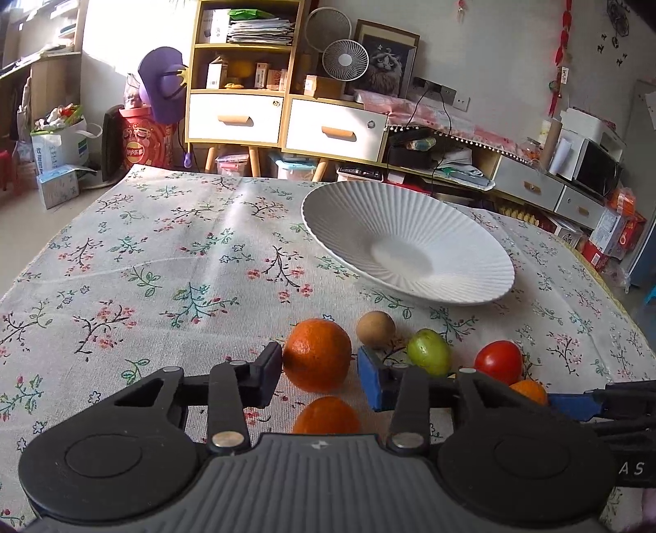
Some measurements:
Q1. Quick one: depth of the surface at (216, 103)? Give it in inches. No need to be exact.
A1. Approximately 36 inches

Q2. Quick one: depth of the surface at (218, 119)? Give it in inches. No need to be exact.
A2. Approximately 38 inches

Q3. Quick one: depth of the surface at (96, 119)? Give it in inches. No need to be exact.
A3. Approximately 42 inches

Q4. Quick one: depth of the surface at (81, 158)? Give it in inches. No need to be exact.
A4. Approximately 40 inches

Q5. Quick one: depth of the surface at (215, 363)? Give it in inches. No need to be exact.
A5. Approximately 7 inches

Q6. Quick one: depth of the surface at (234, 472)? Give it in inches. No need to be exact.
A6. Approximately 2 inches

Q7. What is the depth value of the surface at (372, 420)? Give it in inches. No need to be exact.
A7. Approximately 6 inches

